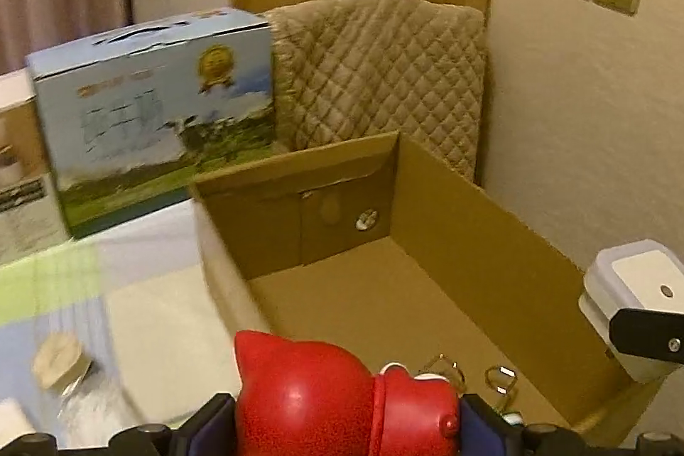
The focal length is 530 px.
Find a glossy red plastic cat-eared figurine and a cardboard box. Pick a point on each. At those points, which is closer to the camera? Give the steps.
Glossy red plastic cat-eared figurine: pixel (319, 422), depth ~ 12.8 cm
Cardboard box: pixel (141, 108), depth ~ 51.8 cm
Comparison: 12.8 < 51.8
Closer: glossy red plastic cat-eared figurine
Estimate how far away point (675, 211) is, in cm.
71.4
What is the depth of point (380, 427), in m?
0.132
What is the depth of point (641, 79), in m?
0.686
